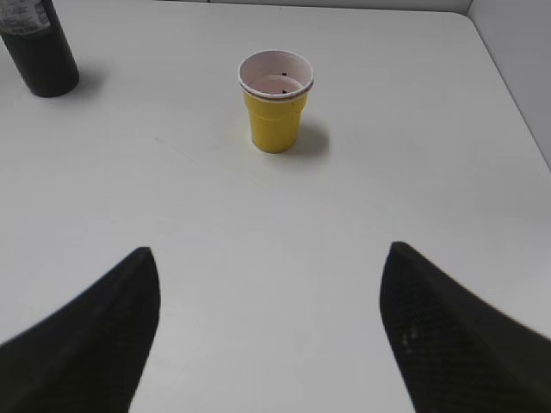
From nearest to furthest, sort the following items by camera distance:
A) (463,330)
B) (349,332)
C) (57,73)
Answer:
(463,330) → (349,332) → (57,73)

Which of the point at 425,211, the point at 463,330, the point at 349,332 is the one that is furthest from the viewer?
the point at 425,211

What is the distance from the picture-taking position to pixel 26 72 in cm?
45.5

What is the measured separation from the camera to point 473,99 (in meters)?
0.50

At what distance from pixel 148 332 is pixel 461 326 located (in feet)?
0.25

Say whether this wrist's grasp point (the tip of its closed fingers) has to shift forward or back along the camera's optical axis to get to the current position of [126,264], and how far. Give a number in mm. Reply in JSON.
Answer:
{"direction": "back", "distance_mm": 19}

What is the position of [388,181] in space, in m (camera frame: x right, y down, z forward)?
(0.110, -0.009, 0.418)

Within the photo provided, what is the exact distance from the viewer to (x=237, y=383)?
30.1 cm

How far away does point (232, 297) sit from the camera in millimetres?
340

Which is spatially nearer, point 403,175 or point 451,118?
point 403,175

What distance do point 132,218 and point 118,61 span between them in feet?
0.79

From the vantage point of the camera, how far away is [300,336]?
322 mm

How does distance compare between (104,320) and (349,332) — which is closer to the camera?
(104,320)

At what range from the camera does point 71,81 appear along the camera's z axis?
0.48 m

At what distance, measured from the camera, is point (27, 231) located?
0.37m

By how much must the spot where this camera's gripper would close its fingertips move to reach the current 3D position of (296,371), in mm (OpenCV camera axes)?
(15, 105, 186)

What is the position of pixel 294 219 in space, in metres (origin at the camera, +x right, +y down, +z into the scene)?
(0.016, 0.027, 0.388)

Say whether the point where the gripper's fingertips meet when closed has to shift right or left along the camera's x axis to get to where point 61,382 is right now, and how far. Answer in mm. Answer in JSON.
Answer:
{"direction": "left", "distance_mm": 31}

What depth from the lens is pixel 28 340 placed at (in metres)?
0.07

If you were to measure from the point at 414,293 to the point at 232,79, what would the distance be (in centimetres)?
44.8

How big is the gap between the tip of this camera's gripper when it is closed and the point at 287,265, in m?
0.24

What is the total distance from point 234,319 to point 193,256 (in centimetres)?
6.7

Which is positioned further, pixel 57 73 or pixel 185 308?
pixel 57 73

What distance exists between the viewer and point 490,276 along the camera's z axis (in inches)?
14.09

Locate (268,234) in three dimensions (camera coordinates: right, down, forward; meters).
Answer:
(-0.008, 0.039, 0.377)

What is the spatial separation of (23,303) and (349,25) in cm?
50.6

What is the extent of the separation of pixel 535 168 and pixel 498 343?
42.6 centimetres
